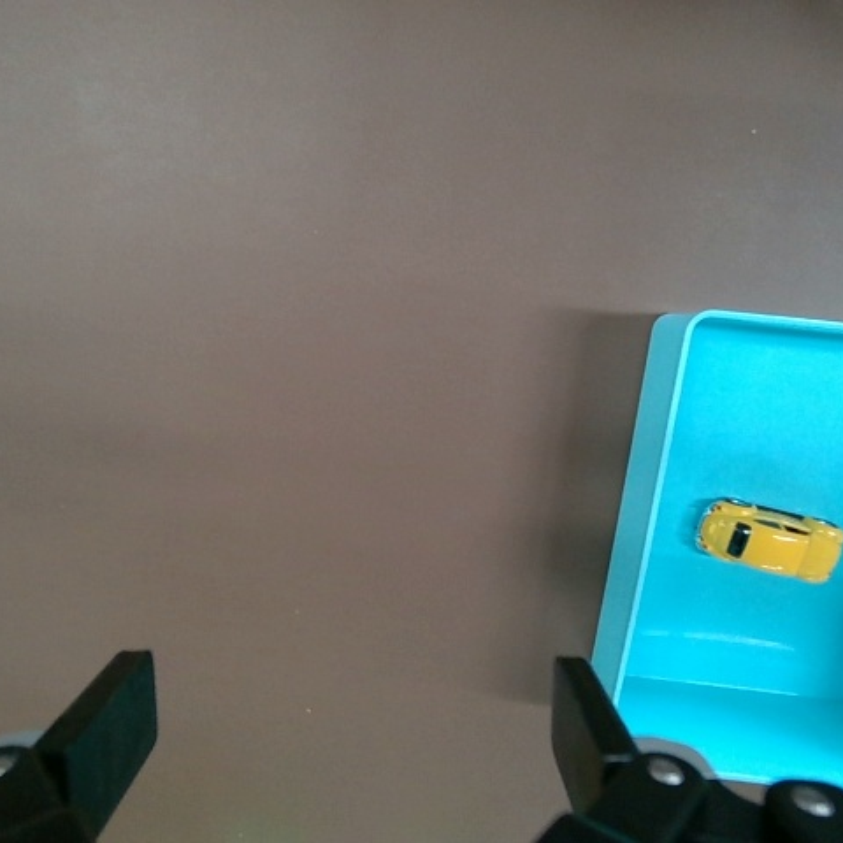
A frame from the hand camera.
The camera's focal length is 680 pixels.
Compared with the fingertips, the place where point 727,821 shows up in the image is lower.
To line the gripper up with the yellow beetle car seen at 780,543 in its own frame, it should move 28.6 centimeters right and 6.4 centimeters down.
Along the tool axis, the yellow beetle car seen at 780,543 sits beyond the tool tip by 31.7 centimeters.
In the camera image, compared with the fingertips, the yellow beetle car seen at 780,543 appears higher.
